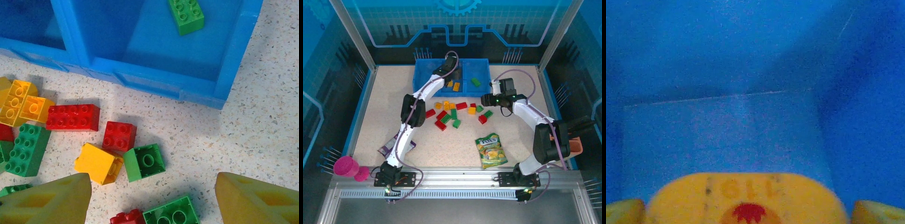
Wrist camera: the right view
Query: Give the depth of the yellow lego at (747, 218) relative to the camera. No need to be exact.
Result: 8 cm
